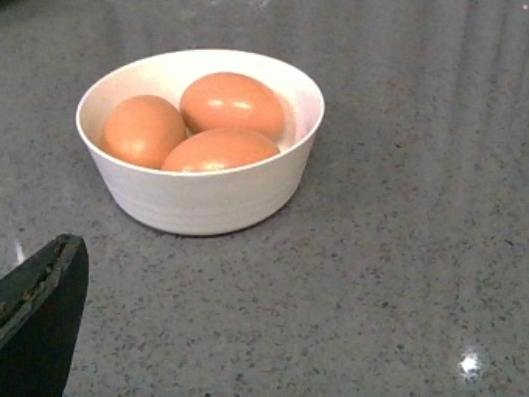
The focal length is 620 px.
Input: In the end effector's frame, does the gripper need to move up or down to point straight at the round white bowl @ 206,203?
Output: Move the gripper down.
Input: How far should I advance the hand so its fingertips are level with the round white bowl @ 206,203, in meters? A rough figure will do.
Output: It's 0.13 m.
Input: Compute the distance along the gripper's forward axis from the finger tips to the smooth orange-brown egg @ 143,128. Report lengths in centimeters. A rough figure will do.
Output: I'd say 18 cm.
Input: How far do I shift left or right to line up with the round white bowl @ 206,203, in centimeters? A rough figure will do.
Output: 4 cm left, roughly.
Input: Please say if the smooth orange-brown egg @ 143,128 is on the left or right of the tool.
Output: Left, as far as I can tell.
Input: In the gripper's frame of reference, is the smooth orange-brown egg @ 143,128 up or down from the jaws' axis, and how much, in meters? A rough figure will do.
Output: Go 0.08 m down.
